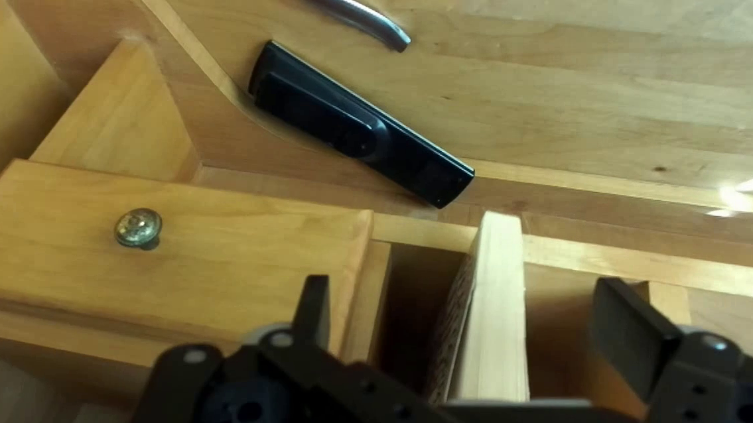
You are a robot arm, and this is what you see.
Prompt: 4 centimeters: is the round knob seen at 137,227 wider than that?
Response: No

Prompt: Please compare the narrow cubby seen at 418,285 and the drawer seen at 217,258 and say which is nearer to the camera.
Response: drawer

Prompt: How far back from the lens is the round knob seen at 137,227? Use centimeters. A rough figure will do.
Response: 23

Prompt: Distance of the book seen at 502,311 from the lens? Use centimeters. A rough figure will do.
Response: 20

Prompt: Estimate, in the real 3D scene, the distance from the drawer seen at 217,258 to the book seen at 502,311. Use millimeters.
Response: 133

